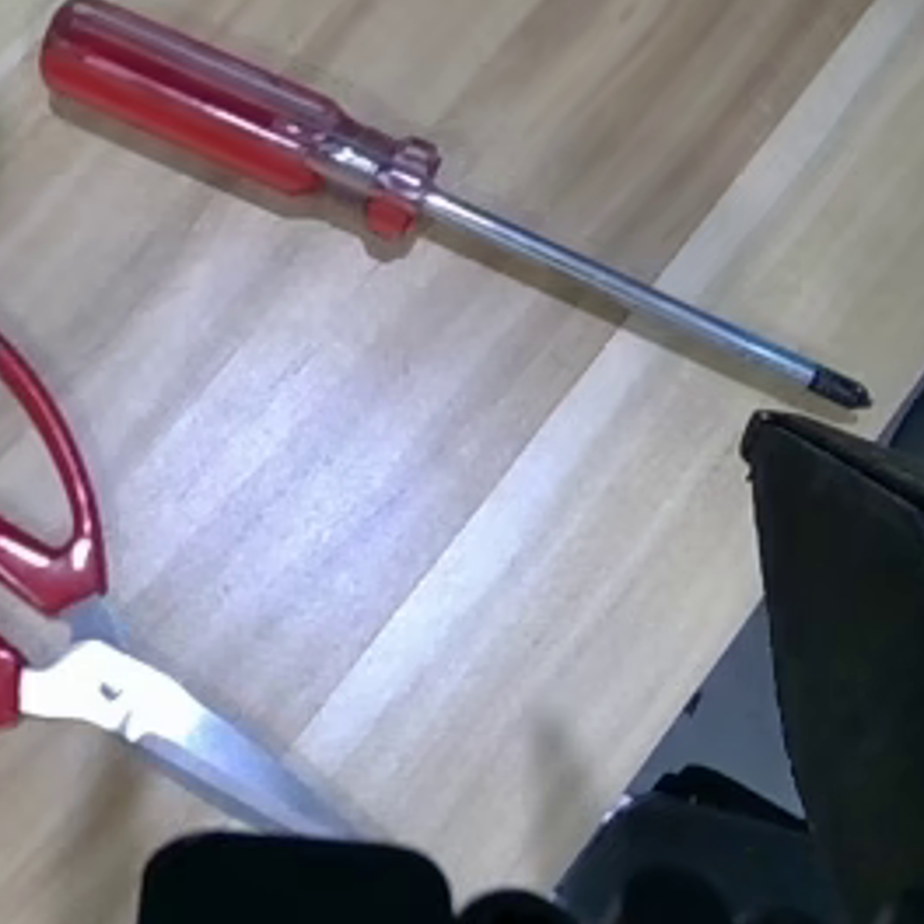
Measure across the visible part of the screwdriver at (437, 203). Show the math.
Real size ≈ 17.9 cm
Edges: (46, 31), (866, 393)
Size in the image = √((866 − 46)² + (393 − 31)²) = 896 px
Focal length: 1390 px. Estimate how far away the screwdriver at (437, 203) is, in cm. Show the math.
Depth = focal length × real size ÷ size in the image = 1390 × 17.9 ÷ 896 = 27.8 cm
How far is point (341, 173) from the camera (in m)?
0.28
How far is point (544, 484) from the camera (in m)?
0.27
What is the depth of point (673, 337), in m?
0.27
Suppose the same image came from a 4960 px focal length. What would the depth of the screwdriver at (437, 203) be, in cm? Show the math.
Depth = focal length × real size ÷ size in the image = 4960 × 17.9 ÷ 896 = 99.1 cm
